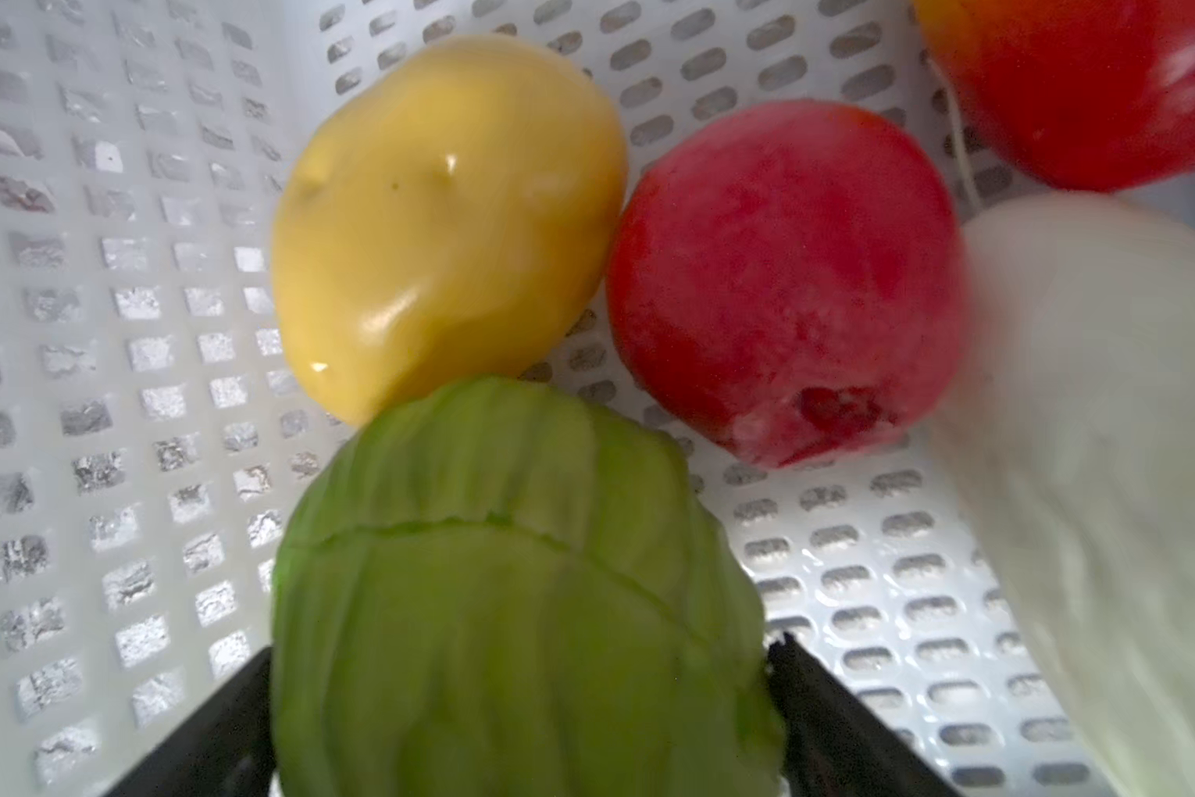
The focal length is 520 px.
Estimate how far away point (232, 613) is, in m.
0.114
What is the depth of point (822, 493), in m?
0.131
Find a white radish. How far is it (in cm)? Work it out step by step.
Location: (1122, 415)
Edges: (1118, 200), (1118, 791)
Apparent size = 791 - 200 = 591 px
True size: about 9.2 cm
Distance from the camera = focal length * true size / apparent size = 520 * 9.2 / 591 = 8.1 cm
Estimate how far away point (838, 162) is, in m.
0.077
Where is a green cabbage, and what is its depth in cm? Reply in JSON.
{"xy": [519, 681], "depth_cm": 6.3}
